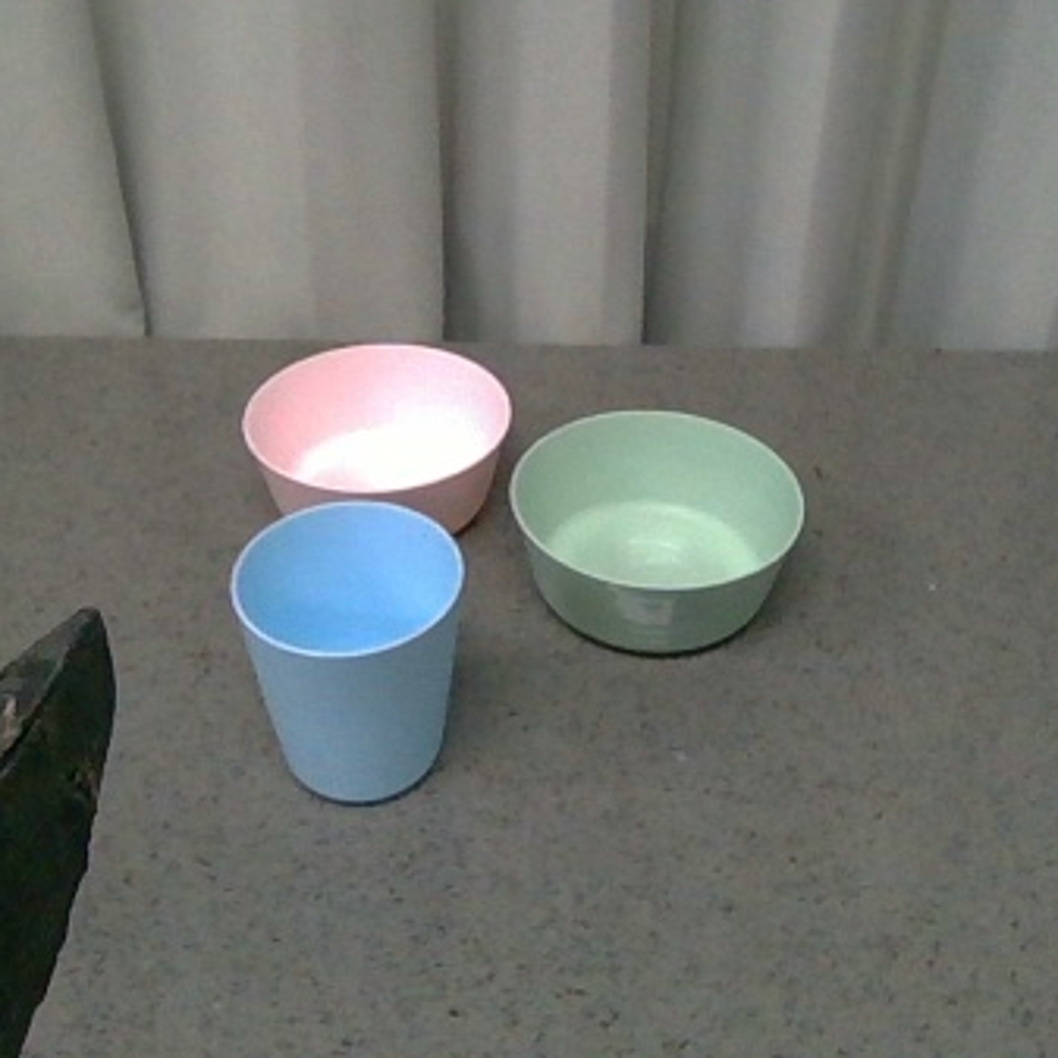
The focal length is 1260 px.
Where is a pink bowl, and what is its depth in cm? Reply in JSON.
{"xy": [403, 425], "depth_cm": 61.7}
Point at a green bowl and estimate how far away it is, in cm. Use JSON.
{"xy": [660, 519], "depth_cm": 56.2}
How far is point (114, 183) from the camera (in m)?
0.681
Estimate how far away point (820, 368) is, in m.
0.691
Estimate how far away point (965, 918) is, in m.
0.391
